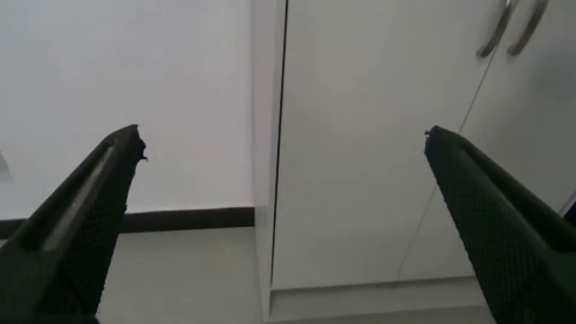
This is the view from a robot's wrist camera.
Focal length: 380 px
depth of the surface at <434, 289>
A: 30 in
B: 19 in
A: 30 in
Work out how far the surface at <508, 1> is from the surface at <434, 289>.
A: 32 in
B: 23 in
C: 45 in
B: 23 in
How far from the camera would you say the surface at <360, 117> is?
A: 15 in
B: 30 in
A: 15 in
What's the distance between the surface at <360, 117> and the surface at <135, 243>?
A: 22 in
B: 35 in
A: 22 in
farther from camera: the surface at <135, 243> than the surface at <419, 173>?
A: No
B: Yes
B: Yes
The surface at <508, 1> is less than 6 in from camera, true?
A: No
B: Yes
A: No
Can you tell how far the surface at <334, 213> is from the camera?
A: 3 in
B: 5 in
C: 10 in
D: 19 in
D: 19 in
